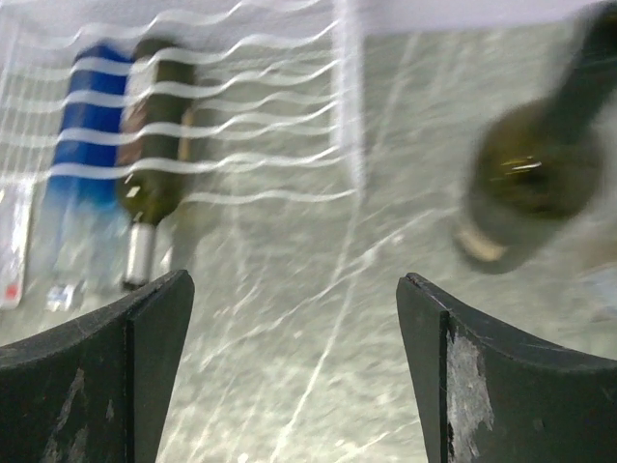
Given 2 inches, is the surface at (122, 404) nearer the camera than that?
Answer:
no
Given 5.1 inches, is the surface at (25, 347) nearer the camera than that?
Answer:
yes
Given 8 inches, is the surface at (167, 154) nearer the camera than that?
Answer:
no
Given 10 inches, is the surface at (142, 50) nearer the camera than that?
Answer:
no
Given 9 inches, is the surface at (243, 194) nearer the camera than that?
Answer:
no
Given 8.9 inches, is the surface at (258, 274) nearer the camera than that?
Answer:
no
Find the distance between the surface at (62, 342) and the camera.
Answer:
3.3 inches
